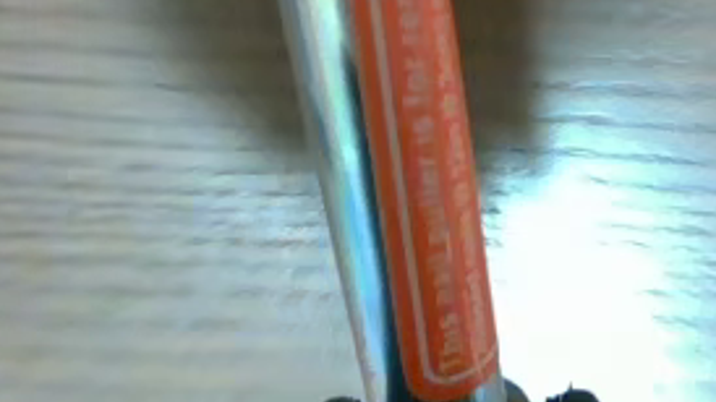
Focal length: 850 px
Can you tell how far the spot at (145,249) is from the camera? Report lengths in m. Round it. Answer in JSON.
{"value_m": 0.13}
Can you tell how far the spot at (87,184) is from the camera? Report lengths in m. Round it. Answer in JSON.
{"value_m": 0.12}
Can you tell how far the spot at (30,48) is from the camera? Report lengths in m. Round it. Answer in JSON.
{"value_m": 0.11}
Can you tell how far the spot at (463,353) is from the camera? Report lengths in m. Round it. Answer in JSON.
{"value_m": 0.07}
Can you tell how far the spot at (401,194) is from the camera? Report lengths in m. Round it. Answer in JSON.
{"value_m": 0.07}
